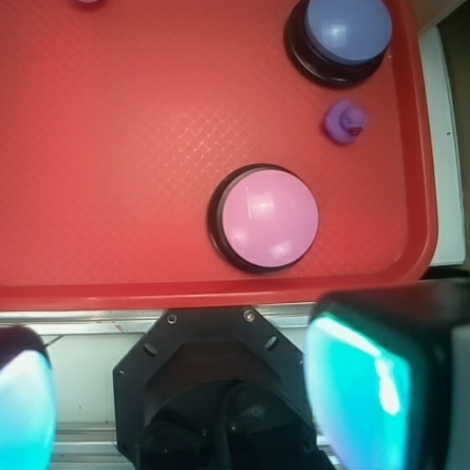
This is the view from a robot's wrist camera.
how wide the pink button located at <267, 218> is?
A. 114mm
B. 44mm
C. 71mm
C.
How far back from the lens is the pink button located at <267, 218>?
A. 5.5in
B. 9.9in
B.
